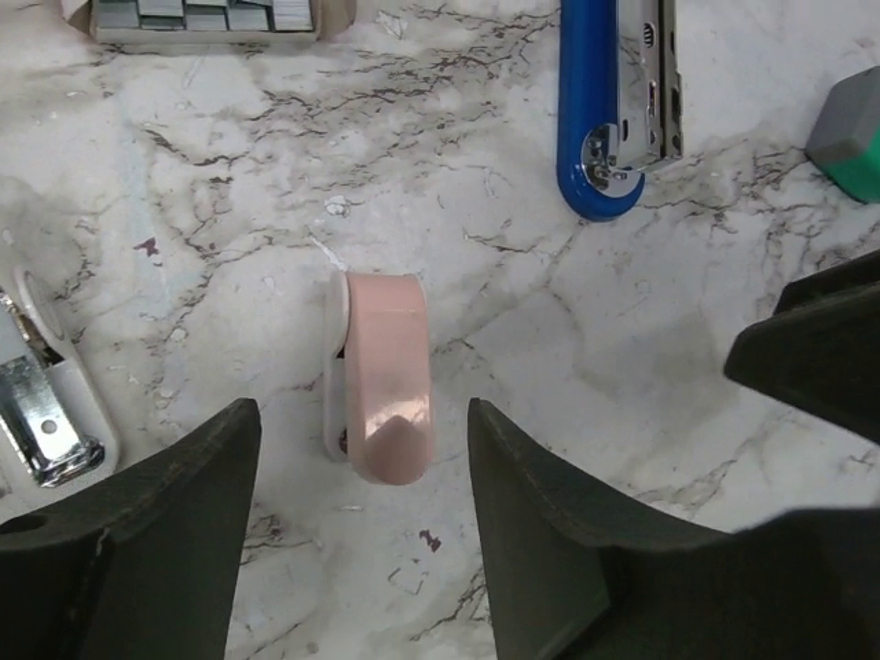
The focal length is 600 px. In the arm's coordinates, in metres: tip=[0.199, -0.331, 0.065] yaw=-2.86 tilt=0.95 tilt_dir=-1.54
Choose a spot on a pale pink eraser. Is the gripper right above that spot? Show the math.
Pale pink eraser: pixel (387, 378)
Spot straight below the gripper: (338, 405)
Error right in the image ≈ 0.013 m
Error up in the image ≈ 0.008 m
Image right, in the arm's axes = (cos(yaw), sin(yaw)) = (cos(-2.86), sin(-2.86)) = (-0.961, -0.278)
Image up, in the arm's axes = (-sin(yaw), cos(yaw)) = (0.278, -0.961)
Move = error right × image right + error up × image up = 0.013 × (-0.961, -0.278) + 0.008 × (0.278, -0.961) = (-0.010, -0.011) m
New position = tip + move = (0.199, -0.331) + (-0.010, -0.011) = (0.189, -0.342) m
Distance to move = √((-0.010)² + (-0.011)²) = 0.015 m
Lined up (within 0.02 m)? 0.015 < 0.02, so yes
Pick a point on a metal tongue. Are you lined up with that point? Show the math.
Metal tongue: pixel (28, 399)
Spot straight below the gripper: (338, 405)
Error right in the image ≈ -0.081 m
Error up in the image ≈ 0.003 m
Image right, in the arm's axes = (cos(yaw), sin(yaw)) = (cos(-2.86), sin(-2.86)) = (-0.961, -0.278)
Image up, in the arm's axes = (-sin(yaw), cos(yaw)) = (0.278, -0.961)
Move = error right × image right + error up × image up = -0.081 × (-0.961, -0.278) + 0.003 × (0.278, -0.961) = (0.079, 0.020) m
New position = tip + move = (0.199, -0.331) + (0.079, 0.020) = (0.278, -0.311) m
Distance to move = √(0.079² + 0.020²) = 0.081 m
Lined up (within 0.02 m)? 0.081 ≥ 0.02, so no
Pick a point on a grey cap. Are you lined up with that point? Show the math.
Grey cap: pixel (851, 114)
Spot straight below the gripper: (338, 405)
Error right in the image ≈ 0.234 m
Error up in the image ≈ 0.121 m
Image right, in the arm's axes = (cos(yaw), sin(yaw)) = (cos(-2.86), sin(-2.86)) = (-0.961, -0.278)
Image up, in the arm's axes = (-sin(yaw), cos(yaw)) = (0.278, -0.961)
Move = error right × image right + error up × image up = 0.234 × (-0.961, -0.278) + 0.121 × (0.278, -0.961) = (-0.191, -0.181) m
New position = tip + move = (0.199, -0.331) + (-0.191, -0.181) = (0.008, -0.512) m
Distance to move = √((-0.191)² + (-0.181)²) = 0.263 m
Lined up (within 0.02 m)? 0.263 ≥ 0.02, so no
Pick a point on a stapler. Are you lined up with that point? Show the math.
Stapler: pixel (607, 124)
Spot straight below the gripper: (338, 405)
Error right in the image ≈ 0.107 m
Error up in the image ≈ 0.101 m
Image right, in the arm's axes = (cos(yaw), sin(yaw)) = (cos(-2.86), sin(-2.86)) = (-0.961, -0.278)
Image up, in the arm's axes = (-sin(yaw), cos(yaw)) = (0.278, -0.961)
Move = error right × image right + error up × image up = 0.107 × (-0.961, -0.278) + 0.101 × (0.278, -0.961) = (-0.075, -0.127) m
New position = tip + move = (0.199, -0.331) + (-0.075, -0.127) = (0.124, -0.458) m
Distance to move = √((-0.075)² + (-0.127)²) = 0.147 m
Lined up (within 0.02 m)? 0.147 ≥ 0.02, so no
